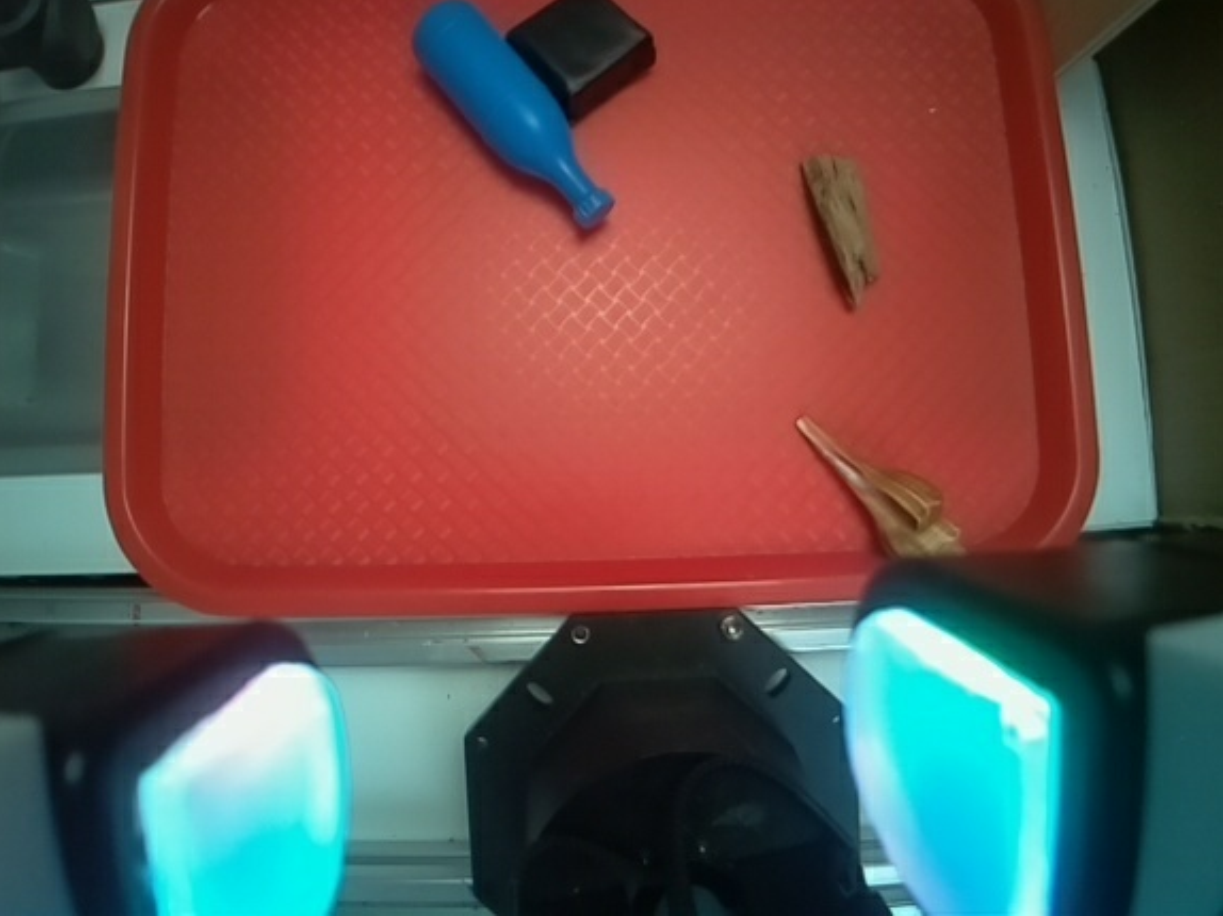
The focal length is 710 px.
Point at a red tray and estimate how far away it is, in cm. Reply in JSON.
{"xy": [382, 448], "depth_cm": 29.7}
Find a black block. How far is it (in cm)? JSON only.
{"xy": [582, 50], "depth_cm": 29.2}
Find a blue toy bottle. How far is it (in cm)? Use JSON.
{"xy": [503, 107], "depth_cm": 28.3}
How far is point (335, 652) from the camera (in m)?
0.29
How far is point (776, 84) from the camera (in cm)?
30.8
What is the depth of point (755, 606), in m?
0.28
